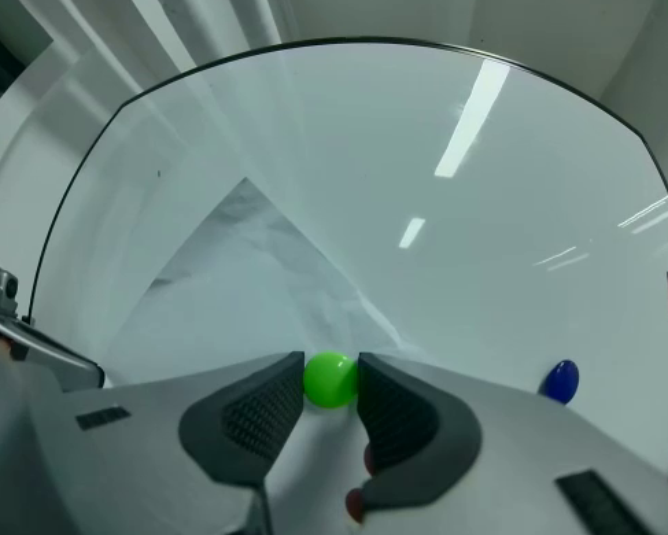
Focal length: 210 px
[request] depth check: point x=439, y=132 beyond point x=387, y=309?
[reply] yes
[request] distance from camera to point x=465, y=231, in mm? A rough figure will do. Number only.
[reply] 116
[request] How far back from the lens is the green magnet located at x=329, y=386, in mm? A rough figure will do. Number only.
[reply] 106
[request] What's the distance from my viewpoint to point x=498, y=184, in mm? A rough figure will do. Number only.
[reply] 120
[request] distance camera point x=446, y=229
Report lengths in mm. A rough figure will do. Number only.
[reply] 118
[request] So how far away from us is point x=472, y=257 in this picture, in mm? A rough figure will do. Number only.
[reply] 111
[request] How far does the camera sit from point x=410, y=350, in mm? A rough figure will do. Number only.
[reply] 104
